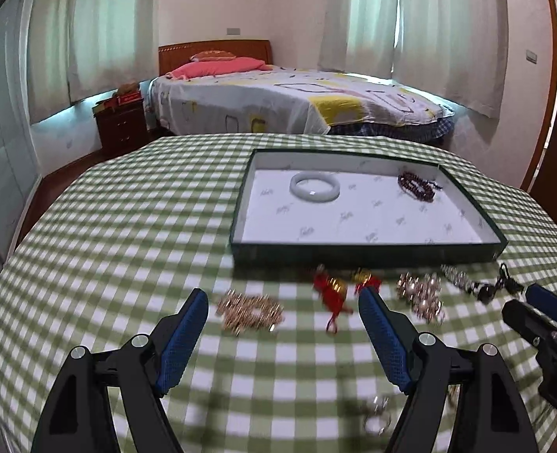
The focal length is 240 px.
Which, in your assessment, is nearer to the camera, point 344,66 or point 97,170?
point 97,170

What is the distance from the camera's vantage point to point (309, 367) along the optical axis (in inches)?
5.89

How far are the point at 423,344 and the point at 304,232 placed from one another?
200mm

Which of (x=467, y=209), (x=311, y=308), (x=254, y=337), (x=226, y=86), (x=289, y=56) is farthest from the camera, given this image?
(x=289, y=56)

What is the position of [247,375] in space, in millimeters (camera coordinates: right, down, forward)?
(-23, 104, 145)

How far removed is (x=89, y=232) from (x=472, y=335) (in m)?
0.46

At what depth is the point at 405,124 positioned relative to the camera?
90.9 centimetres

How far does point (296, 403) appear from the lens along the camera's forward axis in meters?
0.13

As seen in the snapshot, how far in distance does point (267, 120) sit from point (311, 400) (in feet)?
2.46

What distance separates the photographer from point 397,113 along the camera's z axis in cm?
85.3

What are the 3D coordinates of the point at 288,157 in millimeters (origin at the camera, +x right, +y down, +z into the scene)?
(16, -107, 365)

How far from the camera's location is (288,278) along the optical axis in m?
0.21

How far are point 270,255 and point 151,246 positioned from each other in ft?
0.46

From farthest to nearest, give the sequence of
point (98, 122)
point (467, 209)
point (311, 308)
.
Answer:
point (98, 122) > point (467, 209) > point (311, 308)

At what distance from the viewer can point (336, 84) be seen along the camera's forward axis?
103.0cm

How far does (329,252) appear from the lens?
20.0 centimetres

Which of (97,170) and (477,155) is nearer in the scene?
(97,170)

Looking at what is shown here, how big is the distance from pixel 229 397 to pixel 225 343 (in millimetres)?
43

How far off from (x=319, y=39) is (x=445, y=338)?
2.64m

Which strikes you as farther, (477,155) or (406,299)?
(477,155)

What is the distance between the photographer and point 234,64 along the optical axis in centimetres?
181.1

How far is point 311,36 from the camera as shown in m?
1.92

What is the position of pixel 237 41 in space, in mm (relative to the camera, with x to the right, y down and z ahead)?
(-479, -2089, 2096)
